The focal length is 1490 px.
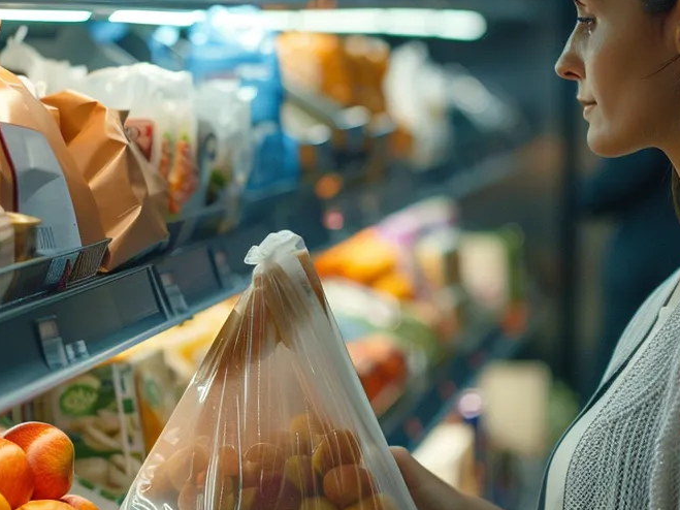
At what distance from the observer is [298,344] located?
1336 millimetres

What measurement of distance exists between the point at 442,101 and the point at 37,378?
2369 mm

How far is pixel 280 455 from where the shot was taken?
1.30 meters

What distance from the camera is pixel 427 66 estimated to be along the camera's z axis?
3655 millimetres

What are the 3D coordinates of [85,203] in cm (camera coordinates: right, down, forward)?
(-24, -5, 139)

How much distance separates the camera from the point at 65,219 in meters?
1.31

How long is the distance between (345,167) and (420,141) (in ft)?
2.64

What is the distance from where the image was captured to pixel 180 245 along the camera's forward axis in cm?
165

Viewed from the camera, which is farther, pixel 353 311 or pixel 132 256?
pixel 353 311

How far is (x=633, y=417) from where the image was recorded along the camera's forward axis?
1.40 m

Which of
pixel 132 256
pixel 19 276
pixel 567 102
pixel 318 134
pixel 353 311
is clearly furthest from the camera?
pixel 567 102

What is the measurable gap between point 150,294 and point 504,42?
3118mm

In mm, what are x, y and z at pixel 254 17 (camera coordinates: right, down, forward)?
(-125, -349, 2196)

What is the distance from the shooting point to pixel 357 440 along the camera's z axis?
134 cm

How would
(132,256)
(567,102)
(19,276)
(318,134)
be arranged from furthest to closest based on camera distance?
(567,102) > (318,134) > (132,256) > (19,276)

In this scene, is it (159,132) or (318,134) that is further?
(318,134)

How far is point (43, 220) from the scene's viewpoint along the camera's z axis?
130cm

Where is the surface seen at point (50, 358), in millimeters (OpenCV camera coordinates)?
(-238, 85, 1234)

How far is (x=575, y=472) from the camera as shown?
147 centimetres

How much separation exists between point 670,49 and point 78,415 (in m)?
0.72

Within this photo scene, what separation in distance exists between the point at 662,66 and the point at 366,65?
159 cm

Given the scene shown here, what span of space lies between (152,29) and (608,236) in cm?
251

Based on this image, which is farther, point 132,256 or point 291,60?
point 291,60
